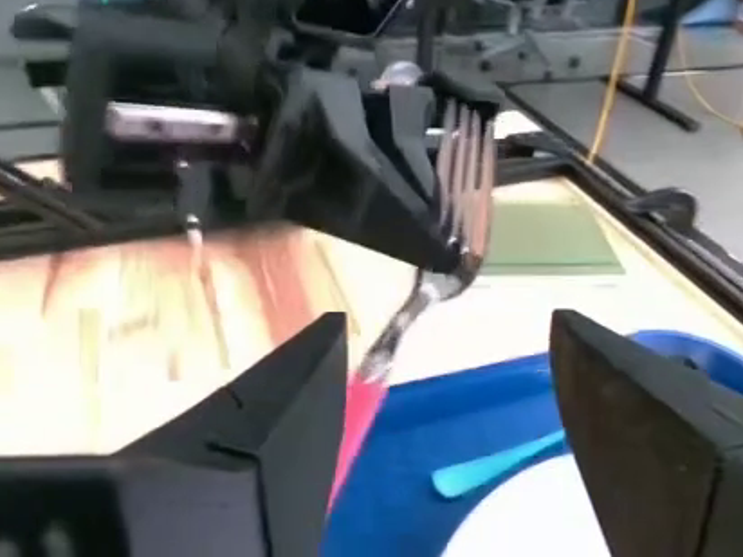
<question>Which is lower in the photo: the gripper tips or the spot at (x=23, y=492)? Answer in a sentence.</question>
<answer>The spot at (x=23, y=492) is lower in the photo.</answer>
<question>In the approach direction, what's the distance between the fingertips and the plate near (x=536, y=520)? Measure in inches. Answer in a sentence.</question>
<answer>Along the tool axis, the plate near (x=536, y=520) sits beyond the tool tip by 6 in.</answer>
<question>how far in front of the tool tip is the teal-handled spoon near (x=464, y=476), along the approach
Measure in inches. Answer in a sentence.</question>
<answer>The axial distance from the jaws to the teal-handled spoon near (x=464, y=476) is 7 in.</answer>
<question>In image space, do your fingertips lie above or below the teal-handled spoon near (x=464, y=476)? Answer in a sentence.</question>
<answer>In the photo, the fingertips are above the teal-handled spoon near (x=464, y=476).</answer>
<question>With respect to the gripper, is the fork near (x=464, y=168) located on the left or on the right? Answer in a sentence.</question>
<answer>The side of the gripper that the fork near (x=464, y=168) is on is the right.</answer>
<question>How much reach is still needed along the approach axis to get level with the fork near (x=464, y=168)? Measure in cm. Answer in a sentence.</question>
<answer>Moving straight along its axis, the tool tip reaches the level of the fork near (x=464, y=168) after 11 cm.</answer>
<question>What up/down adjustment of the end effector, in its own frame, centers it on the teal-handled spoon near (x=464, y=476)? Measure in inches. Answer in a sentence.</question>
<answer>The TCP, moving up or down in the gripper's frame to center on the teal-handled spoon near (x=464, y=476), needs to go 8 in down.</answer>
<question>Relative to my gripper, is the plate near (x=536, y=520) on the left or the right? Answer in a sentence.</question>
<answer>Measured against the claw, the plate near (x=536, y=520) lies right.</answer>
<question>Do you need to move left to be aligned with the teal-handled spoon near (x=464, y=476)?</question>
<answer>nope</answer>
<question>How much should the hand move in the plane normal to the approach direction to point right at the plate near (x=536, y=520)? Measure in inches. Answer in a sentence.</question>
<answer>To line the gripper up with the plate near (x=536, y=520) in its own frame, it should move 2 in right and 8 in down.</answer>
